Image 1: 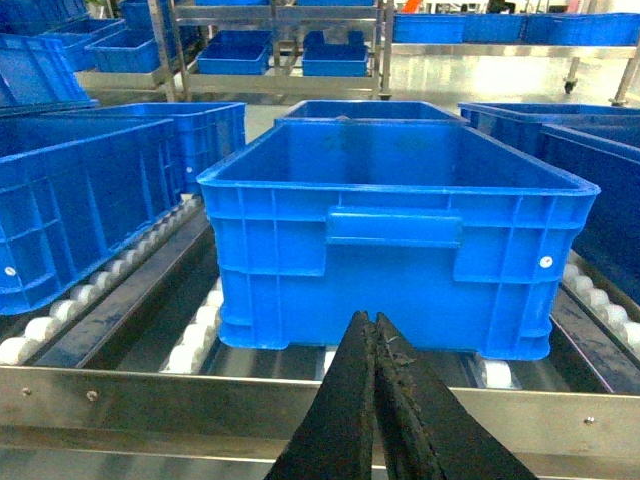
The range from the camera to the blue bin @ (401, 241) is 304 millimetres.
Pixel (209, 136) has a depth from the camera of 848 millimetres.
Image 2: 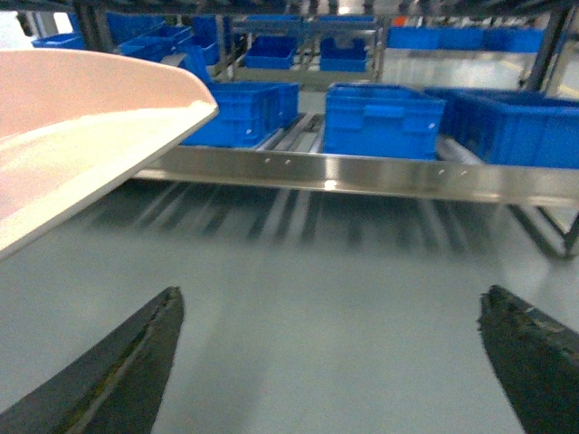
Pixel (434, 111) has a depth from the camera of 967 millimetres.
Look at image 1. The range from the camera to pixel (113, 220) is 571 millimetres.
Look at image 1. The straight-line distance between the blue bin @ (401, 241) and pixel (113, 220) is 441 millimetres.
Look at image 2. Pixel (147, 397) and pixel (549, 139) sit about 1131 millimetres from each other.
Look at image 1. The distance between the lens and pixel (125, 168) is 596 millimetres.
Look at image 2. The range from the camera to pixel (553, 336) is 75 millimetres.
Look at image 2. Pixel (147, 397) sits 80 millimetres from the camera.
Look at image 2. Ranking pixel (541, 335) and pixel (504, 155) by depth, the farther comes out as pixel (504, 155).
